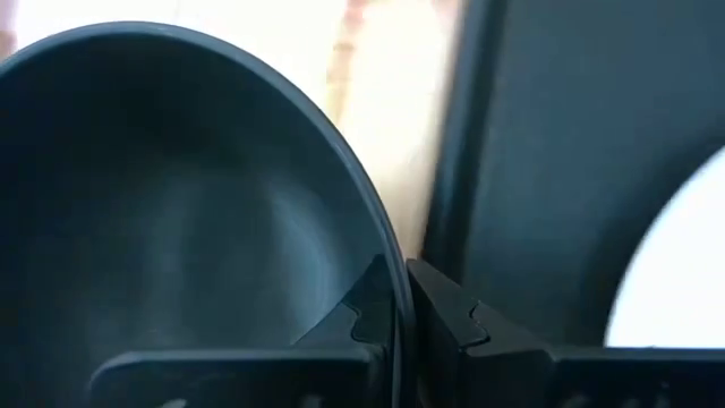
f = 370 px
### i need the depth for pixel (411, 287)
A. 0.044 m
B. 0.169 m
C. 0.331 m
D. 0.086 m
D.

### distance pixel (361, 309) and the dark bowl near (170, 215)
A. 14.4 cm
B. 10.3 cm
B.

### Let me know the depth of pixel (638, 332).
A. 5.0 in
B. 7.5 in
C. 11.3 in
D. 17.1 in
B.

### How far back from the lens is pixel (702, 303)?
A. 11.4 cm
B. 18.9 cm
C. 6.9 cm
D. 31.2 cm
B.

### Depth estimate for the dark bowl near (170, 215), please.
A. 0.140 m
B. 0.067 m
A.

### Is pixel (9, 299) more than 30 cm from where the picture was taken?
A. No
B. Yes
A.

